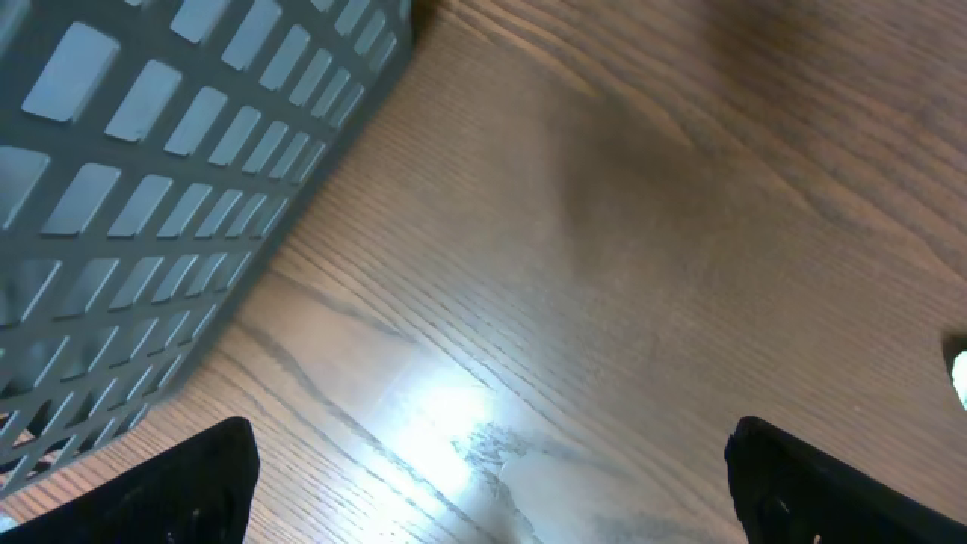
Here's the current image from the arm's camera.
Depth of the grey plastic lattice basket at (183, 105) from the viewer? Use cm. 16.0
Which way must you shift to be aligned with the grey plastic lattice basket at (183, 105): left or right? left
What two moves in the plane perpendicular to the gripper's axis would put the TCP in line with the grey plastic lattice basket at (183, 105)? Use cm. left: 9.9 / up: 5.2
